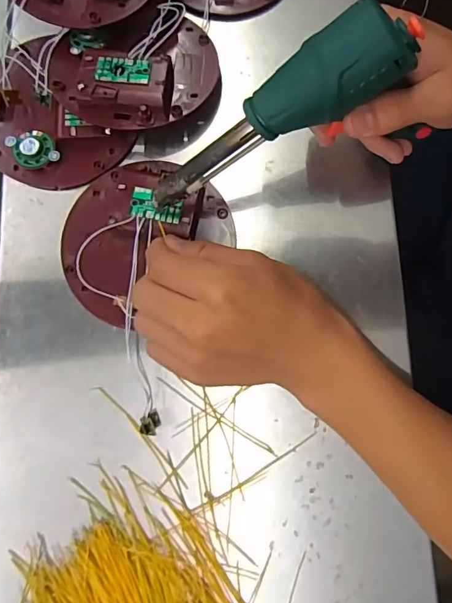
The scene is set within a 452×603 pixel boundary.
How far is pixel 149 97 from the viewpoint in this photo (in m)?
0.291

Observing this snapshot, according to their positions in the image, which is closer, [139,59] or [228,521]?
[139,59]

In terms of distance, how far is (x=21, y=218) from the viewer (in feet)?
1.136

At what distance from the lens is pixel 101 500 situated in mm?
344

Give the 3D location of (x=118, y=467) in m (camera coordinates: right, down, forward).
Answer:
(-0.066, 0.101, 0.342)

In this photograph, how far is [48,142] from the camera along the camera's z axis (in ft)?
1.086

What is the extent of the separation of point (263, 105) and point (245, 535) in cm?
28.1

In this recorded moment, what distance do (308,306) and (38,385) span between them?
0.199 meters

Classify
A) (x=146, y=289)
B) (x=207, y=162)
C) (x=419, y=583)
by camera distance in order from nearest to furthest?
(x=207, y=162) → (x=146, y=289) → (x=419, y=583)

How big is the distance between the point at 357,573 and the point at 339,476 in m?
0.060

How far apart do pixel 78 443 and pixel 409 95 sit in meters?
0.309

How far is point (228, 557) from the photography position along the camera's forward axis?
1.116 feet

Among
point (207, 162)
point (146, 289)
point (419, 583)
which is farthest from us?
point (419, 583)

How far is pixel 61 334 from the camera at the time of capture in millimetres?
346

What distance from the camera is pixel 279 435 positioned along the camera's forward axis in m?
0.332

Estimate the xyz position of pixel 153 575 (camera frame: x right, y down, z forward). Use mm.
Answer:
(-39, 163, 337)

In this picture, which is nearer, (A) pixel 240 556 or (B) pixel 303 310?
(B) pixel 303 310

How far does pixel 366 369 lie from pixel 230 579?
17.0 cm

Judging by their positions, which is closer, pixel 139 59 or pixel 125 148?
pixel 139 59

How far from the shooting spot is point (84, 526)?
34.5 cm

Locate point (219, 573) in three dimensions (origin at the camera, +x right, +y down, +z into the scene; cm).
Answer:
(0.3, 16.7, 33.9)

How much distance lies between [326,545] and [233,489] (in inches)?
2.85

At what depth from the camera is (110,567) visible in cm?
34.0
